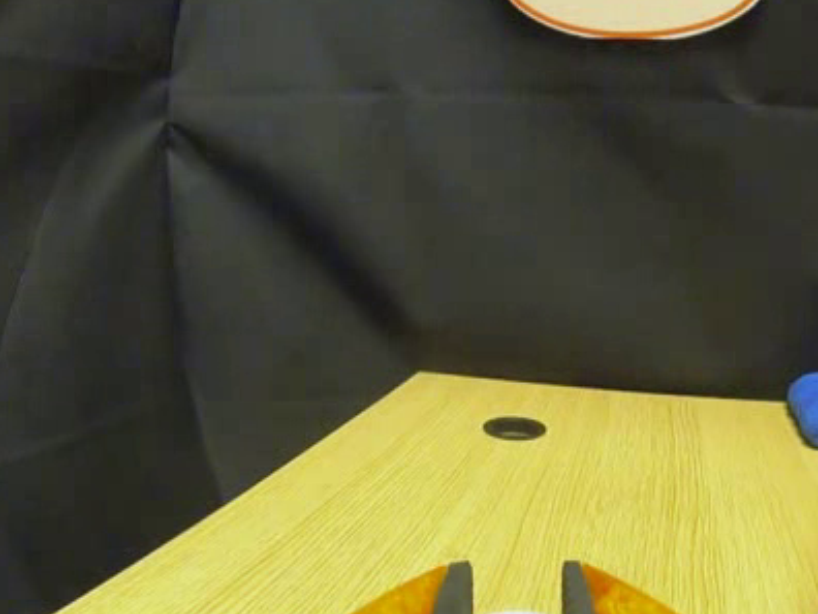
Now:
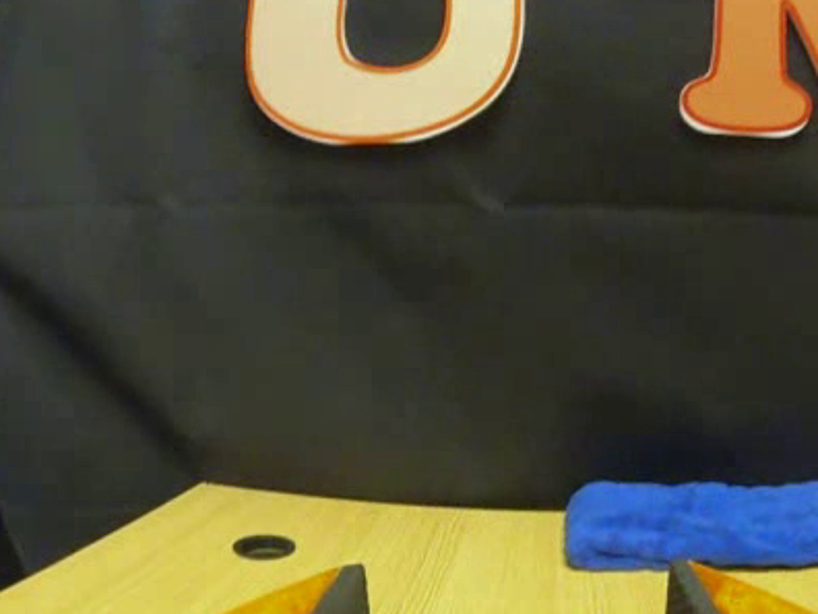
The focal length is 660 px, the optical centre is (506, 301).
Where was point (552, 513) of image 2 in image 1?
[772, 402]
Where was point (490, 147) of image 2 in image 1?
[743, 51]
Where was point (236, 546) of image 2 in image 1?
[486, 428]
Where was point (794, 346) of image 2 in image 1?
out of view
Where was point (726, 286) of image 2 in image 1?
out of view
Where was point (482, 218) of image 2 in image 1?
[738, 116]
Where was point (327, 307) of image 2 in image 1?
[582, 195]
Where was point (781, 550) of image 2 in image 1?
out of view
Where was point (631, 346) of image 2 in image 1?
out of view
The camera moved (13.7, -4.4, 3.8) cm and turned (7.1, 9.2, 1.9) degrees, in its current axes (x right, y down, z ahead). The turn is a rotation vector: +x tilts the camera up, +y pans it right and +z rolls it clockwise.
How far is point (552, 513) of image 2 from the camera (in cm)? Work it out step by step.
In image 1: (772, 402)
Lens distortion: too large to triangulate
Estimated depth ~ 64.0 cm
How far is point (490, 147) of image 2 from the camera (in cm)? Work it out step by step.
In image 1: (743, 51)
Lens distortion: too large to triangulate
Estimated depth ~ 56.1 cm
